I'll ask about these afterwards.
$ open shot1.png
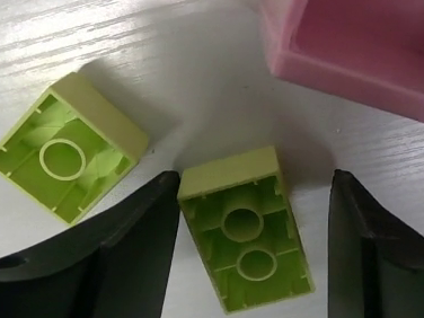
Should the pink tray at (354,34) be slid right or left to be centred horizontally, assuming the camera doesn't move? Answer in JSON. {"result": "left"}
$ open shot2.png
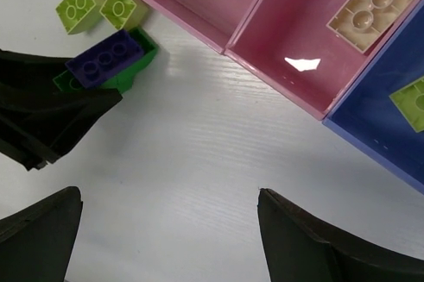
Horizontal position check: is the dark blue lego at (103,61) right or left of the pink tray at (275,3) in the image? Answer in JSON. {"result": "left"}
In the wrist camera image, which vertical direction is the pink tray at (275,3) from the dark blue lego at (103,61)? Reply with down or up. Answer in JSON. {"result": "up"}
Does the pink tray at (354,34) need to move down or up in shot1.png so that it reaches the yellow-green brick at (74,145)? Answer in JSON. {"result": "down"}
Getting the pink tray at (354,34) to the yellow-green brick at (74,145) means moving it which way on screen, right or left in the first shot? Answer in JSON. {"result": "left"}
